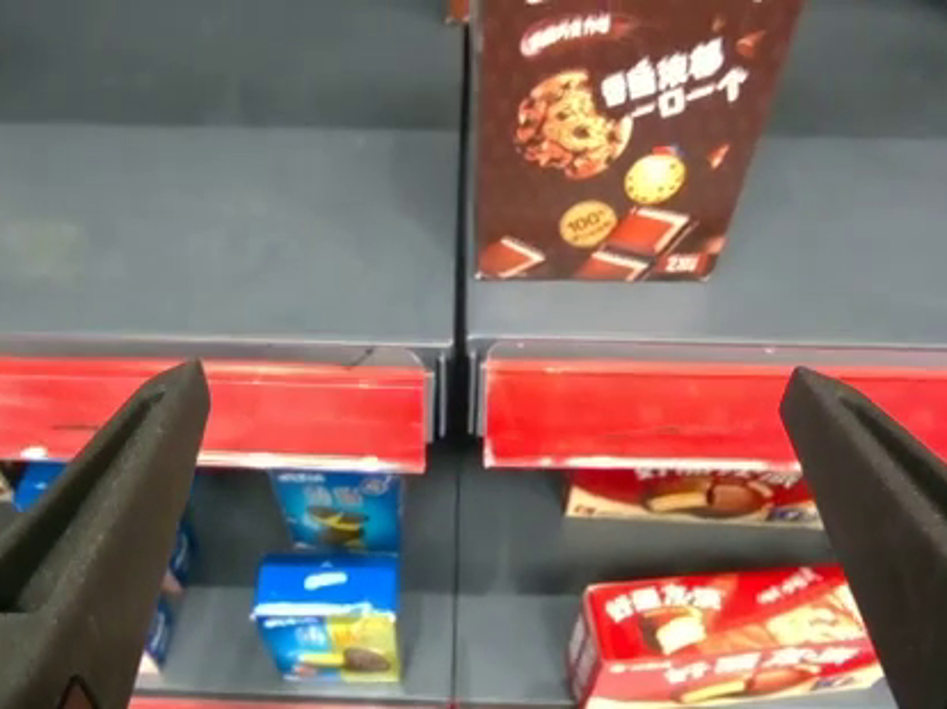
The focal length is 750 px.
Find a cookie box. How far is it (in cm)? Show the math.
Location: (341, 504)
Edge pixels: (284, 512), (399, 512)
Size in pixels = 399 − 284 = 115 px
Real size ≈ 9.8 cm
Distance = focal length × real size / size in pixels = 750 × 9.8 / 115 = 63.9 cm
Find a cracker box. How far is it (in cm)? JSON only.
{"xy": [742, 636], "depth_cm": 53.6}
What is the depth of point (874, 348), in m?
0.281
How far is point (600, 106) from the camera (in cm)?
24.4
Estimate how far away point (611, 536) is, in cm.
70.6
